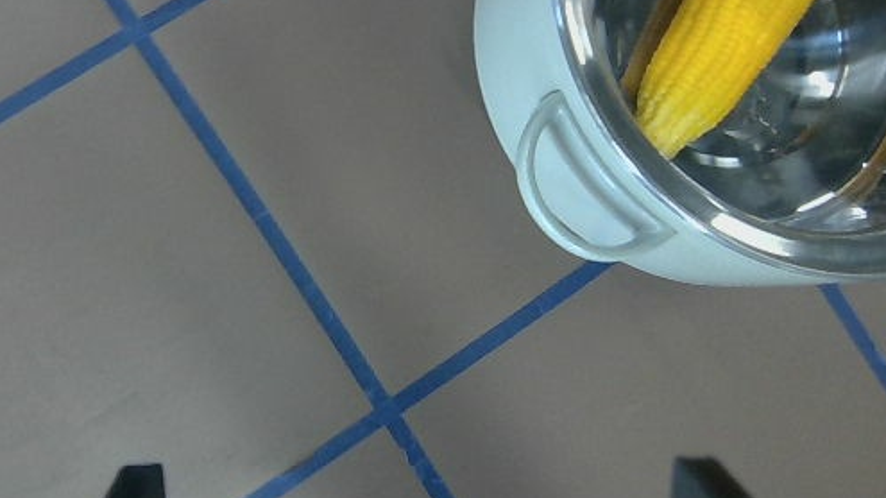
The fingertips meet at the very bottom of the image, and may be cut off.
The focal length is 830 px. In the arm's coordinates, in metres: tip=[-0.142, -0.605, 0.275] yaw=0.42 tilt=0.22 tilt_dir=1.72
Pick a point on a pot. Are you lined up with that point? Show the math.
Pot: pixel (575, 117)
Spot straight below the gripper: (341, 349)
Error right in the image: about 0.082 m
Error up in the image: about 0.097 m
Image right, in the arm's axes = (cos(yaw), sin(yaw)) = (cos(0.42), sin(0.42)) = (0.913, 0.408)
Image up, in the arm's axes = (-sin(yaw), cos(yaw)) = (-0.408, 0.913)
Move = error right * image right + error up * image up = 0.082 * (0.913, 0.408) + 0.097 * (-0.408, 0.913) = (0.035, 0.122) m
Target = tip + move = (-0.142, -0.605) + (0.035, 0.122) = (-0.107, -0.483) m
Distance to move = sqrt(0.035^2 + 0.122^2) = 0.127 m
Lined up (within 0.02 m)? 0.127 >= 0.02, so no
